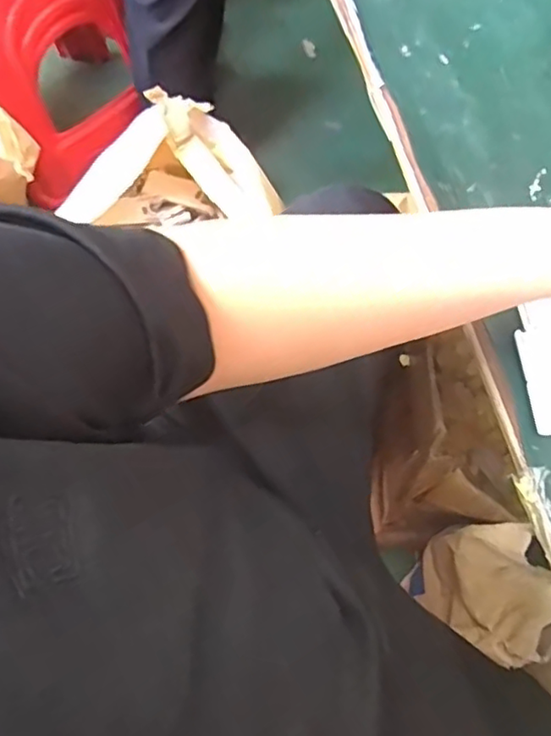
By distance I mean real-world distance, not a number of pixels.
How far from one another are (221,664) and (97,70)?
4.781ft

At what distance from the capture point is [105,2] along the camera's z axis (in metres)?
1.04

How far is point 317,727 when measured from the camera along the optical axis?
33.2 cm

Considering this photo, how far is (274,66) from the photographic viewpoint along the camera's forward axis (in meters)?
1.52

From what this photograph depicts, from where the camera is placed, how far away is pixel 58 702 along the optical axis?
201mm

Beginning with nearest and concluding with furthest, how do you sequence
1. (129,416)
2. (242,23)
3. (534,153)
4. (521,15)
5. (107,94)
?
(129,416), (534,153), (521,15), (107,94), (242,23)

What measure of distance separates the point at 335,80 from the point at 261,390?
3.333ft

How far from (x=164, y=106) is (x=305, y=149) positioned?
710 mm

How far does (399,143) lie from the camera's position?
51.4cm

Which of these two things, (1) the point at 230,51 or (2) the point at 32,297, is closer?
(2) the point at 32,297

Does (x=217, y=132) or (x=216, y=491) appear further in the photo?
(x=217, y=132)

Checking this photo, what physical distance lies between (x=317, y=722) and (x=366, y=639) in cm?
9.6

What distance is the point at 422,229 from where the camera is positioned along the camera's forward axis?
0.37m

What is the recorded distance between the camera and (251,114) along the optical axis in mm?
1364

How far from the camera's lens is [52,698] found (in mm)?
200

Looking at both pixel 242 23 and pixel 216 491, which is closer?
pixel 216 491

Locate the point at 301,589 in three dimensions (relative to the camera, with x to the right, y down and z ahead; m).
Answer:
(0.019, 0.154, 0.399)

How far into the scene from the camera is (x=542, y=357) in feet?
1.39

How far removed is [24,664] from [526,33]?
60.5 centimetres

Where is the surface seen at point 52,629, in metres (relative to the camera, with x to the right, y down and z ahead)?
(-0.078, 0.093, 0.210)

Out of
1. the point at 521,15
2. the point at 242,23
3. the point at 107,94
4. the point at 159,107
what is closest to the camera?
the point at 521,15

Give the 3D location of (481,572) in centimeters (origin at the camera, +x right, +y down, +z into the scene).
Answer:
(21.7, 21.6, 59.2)

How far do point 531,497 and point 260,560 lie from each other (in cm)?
19.5
